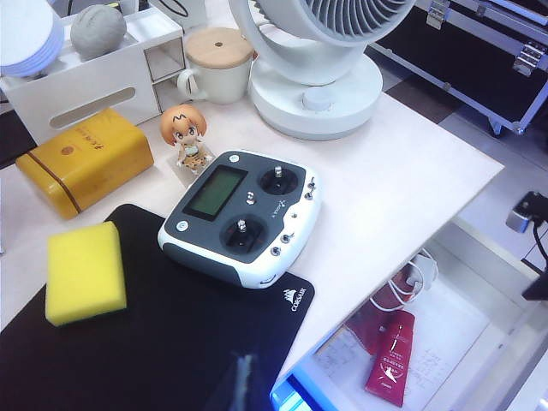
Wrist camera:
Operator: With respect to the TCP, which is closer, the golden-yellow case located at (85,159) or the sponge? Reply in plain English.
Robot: My pick is the sponge.
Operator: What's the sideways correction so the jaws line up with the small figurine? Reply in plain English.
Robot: For the small figurine: 111 millimeters left.
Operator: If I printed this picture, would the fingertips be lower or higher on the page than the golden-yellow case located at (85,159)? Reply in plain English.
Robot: In the picture, the fingertips appear lower than the golden-yellow case located at (85,159).
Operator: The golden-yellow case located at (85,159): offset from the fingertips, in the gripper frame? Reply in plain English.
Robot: It's 229 millimeters left, 98 millimeters down and 370 millimeters forward.
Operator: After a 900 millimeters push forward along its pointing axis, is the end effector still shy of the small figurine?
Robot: No.
